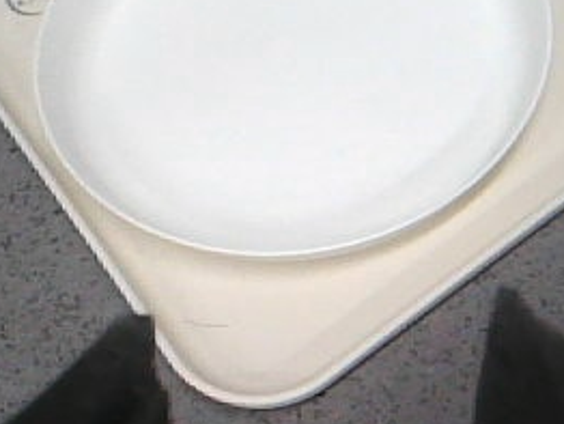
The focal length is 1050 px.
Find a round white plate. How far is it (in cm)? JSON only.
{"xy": [295, 50], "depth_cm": 38.8}
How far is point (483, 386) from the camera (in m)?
0.124
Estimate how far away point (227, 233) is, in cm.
34.7
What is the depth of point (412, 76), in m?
0.377
